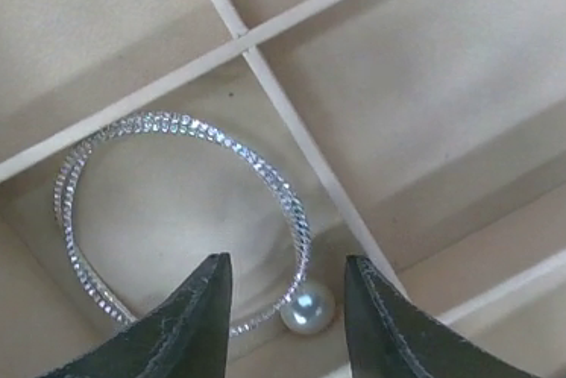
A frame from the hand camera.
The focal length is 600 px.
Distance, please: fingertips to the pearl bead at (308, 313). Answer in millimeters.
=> 20mm in a straight line.
